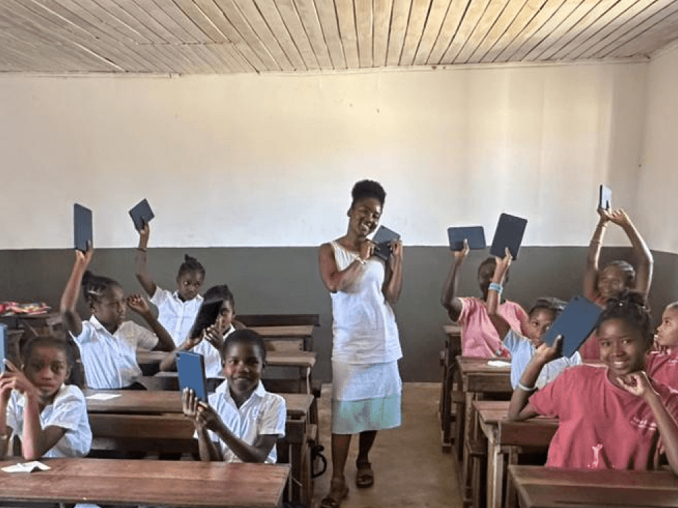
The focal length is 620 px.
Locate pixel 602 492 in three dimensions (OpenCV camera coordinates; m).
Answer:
(0.80, 0.73, 1.85)

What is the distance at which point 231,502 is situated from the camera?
5.80ft

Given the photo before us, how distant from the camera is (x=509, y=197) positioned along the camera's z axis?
20.0ft

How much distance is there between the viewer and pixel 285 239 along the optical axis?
6.27m

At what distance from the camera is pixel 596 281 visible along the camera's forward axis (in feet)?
13.6

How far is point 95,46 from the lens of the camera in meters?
5.21

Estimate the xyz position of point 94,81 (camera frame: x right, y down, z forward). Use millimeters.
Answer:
(-2375, -1626, 6191)

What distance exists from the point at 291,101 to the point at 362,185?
10.0ft

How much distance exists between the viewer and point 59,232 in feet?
20.6

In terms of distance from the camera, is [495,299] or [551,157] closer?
[495,299]

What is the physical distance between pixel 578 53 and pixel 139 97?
4015mm

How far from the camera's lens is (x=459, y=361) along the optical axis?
379 centimetres

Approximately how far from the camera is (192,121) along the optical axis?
6225 mm

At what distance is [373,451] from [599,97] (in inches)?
151

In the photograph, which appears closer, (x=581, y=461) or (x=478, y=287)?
(x=581, y=461)

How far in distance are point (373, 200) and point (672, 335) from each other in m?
1.54

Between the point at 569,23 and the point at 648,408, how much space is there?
342 centimetres

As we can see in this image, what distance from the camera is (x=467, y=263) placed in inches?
239

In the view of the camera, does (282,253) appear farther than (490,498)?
Yes

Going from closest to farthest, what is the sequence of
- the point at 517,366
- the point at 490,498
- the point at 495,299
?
the point at 490,498
the point at 517,366
the point at 495,299

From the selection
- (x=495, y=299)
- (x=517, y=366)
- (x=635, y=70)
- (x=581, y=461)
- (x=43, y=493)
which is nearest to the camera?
(x=43, y=493)

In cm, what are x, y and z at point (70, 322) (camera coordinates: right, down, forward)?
(-159, 42, 361)

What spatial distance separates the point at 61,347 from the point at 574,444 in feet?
6.54
